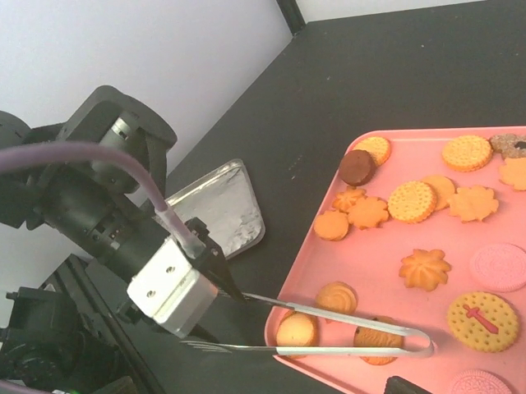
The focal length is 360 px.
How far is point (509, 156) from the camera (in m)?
0.348
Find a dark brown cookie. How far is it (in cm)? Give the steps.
Pixel: (356, 170)
Edges: (346, 183), (367, 152)
Span in the image = sqrt((367 - 346)**2 + (183 - 152)**2) = 37 px
Physical span ~ 4.4 cm
Depth = focal length * physical span / span in the image = 360 * 4.4 / 37 = 42.8 cm
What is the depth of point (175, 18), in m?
0.691
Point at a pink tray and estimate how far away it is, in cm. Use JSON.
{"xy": [358, 260], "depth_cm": 36.9}
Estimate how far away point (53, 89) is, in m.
0.594
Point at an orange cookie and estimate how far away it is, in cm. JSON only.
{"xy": [474, 203], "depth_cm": 33.2}
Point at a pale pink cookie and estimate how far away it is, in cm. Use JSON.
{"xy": [500, 263], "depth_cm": 29.6}
